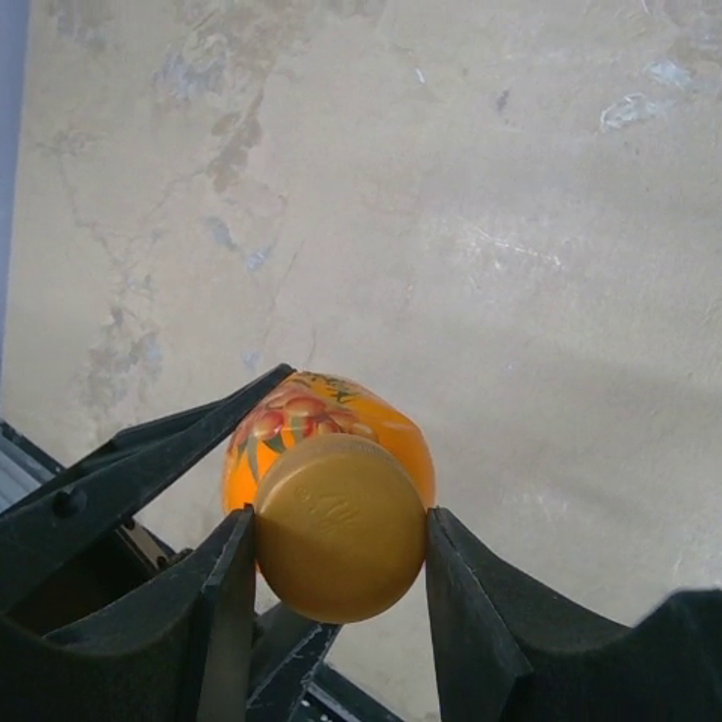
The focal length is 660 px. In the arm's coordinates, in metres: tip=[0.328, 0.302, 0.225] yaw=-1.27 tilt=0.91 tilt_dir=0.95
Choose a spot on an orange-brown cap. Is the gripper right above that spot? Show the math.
Orange-brown cap: at (339, 527)
Spot straight below the gripper: (342, 529)
Gap right in the picture ≈ 0.005 m
Gap up in the picture ≈ 0.004 m
Picture right, in the arm's axes = (cos(yaw), sin(yaw)) = (cos(-1.27), sin(-1.27)) = (0.296, -0.955)
Picture up, in the arm's axes = (-sin(yaw), cos(yaw)) = (0.955, 0.296)
Move = gap right × picture right + gap up × picture up = 0.005 × (0.296, -0.955) + 0.004 × (0.955, 0.296) = (0.005, -0.004) m
Target = tip + move = (0.328, 0.302) + (0.005, -0.004) = (0.333, 0.298) m
Length of the move = √(0.005² + (-0.004)²) = 0.006 m
Lined up (within 0.02 m)? 0.006 < 0.02, so yes
